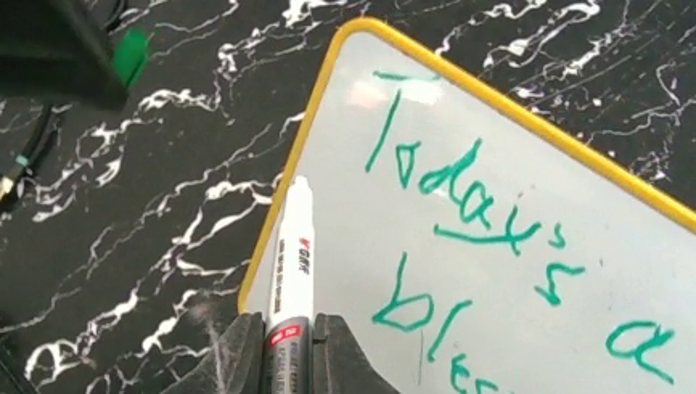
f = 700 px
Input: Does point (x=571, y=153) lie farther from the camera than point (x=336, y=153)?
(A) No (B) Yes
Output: (A) No
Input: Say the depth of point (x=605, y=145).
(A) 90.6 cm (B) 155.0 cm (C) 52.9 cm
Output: (C) 52.9 cm
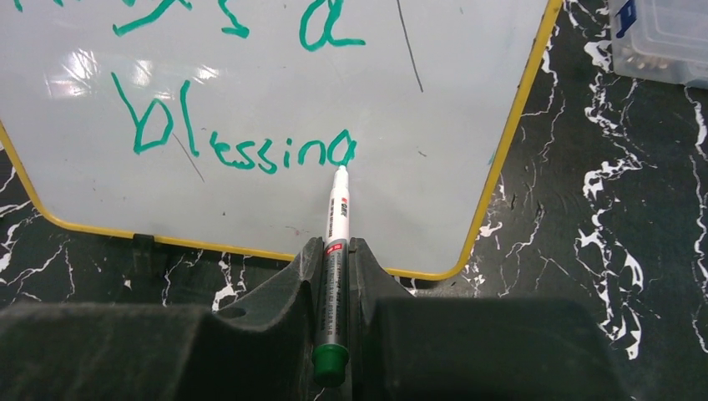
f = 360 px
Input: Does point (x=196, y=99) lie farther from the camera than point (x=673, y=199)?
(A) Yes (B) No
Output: (B) No
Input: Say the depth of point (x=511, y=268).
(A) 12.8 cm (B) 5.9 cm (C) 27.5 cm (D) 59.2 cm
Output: (C) 27.5 cm
